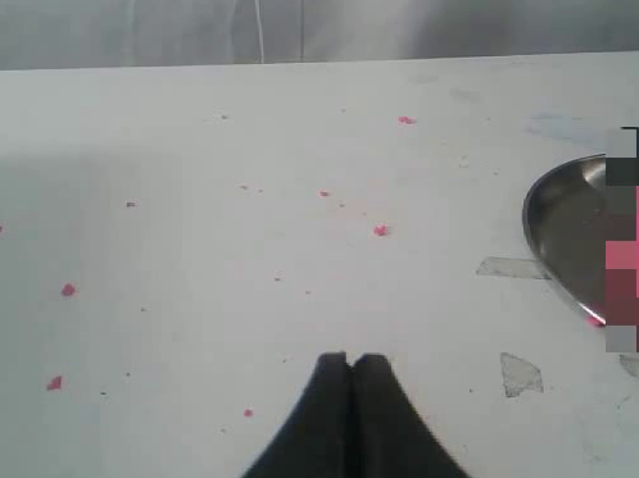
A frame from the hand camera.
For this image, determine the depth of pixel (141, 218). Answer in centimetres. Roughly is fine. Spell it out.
forty-six centimetres
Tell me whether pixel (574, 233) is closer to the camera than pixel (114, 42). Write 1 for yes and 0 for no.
1
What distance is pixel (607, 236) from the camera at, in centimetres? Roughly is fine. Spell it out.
forty-four centimetres
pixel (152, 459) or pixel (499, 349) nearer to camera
pixel (152, 459)
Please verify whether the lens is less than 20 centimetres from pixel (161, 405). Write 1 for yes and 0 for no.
0
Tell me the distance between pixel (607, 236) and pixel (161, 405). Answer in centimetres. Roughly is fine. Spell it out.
thirty-two centimetres
